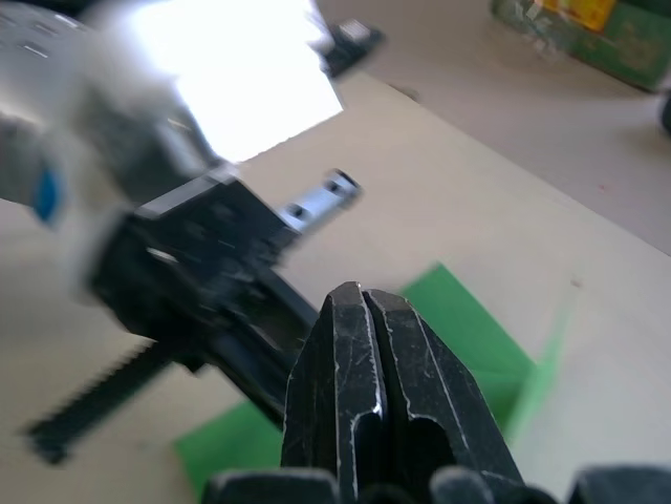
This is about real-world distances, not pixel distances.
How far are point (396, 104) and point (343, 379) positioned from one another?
34.5cm

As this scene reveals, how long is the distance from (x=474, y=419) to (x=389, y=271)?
0.175m

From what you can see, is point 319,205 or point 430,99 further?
point 430,99

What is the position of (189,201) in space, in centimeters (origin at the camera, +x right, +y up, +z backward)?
(-4.6, 1.5, -12.9)

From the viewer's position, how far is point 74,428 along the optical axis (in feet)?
0.405

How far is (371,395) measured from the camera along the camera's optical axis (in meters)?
0.061

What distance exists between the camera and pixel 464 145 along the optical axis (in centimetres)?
32.9

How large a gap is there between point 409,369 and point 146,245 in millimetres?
92

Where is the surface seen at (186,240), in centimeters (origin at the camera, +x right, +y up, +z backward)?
(-4.6, 0.3, -12.6)

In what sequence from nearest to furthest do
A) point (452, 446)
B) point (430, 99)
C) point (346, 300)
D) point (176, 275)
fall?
point (452, 446) → point (346, 300) → point (176, 275) → point (430, 99)

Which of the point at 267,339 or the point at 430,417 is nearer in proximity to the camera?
the point at 430,417

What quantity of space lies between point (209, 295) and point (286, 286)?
31mm

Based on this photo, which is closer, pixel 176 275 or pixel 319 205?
pixel 176 275

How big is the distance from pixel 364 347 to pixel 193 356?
9.0 centimetres

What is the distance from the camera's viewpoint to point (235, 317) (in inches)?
5.41

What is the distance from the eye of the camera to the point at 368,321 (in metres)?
0.076

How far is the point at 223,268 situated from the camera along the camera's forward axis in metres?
0.130

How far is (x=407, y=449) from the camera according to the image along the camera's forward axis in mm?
60

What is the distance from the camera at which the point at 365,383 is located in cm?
6.3

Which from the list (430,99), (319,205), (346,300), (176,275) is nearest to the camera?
(346,300)

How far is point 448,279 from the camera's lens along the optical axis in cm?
23.2

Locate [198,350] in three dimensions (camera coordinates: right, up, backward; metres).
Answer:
(-0.046, -0.034, -0.137)

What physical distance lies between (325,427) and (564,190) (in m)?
0.292
